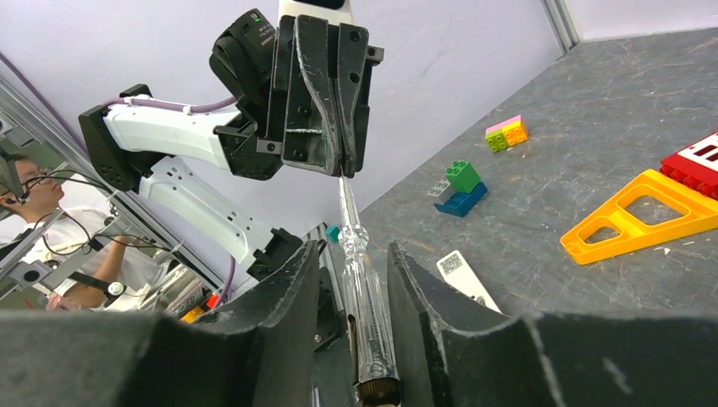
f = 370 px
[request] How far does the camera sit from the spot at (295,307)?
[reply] ~3.4 in.
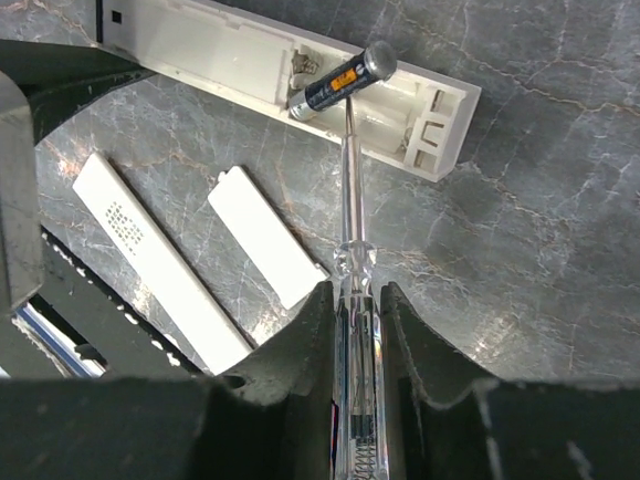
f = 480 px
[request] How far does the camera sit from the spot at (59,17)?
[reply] ~9.4 in.
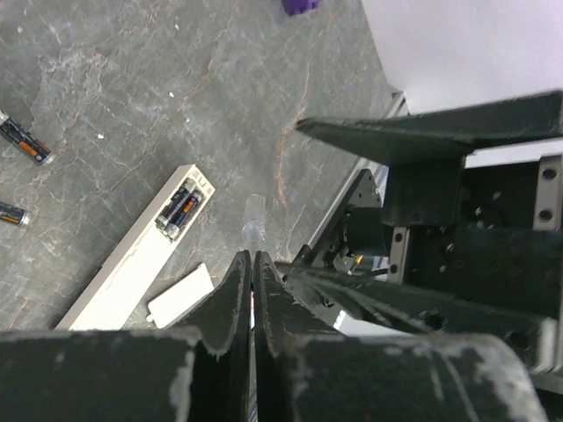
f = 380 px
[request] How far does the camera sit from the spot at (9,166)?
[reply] ~8.3 in.
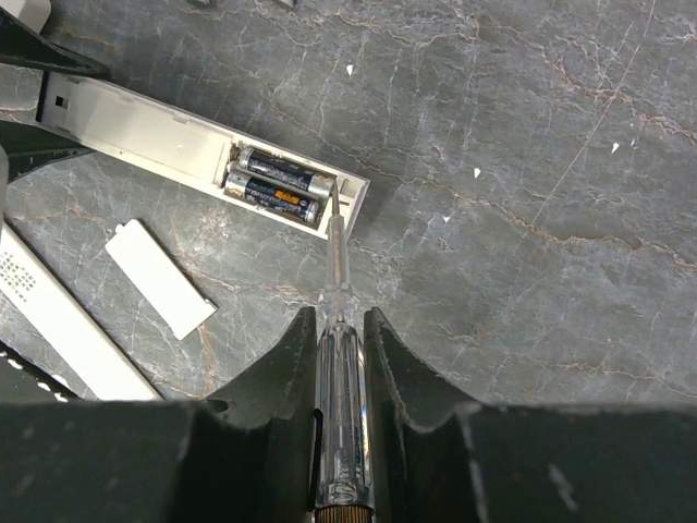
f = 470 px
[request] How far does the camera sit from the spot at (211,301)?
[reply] ~9.3 in.
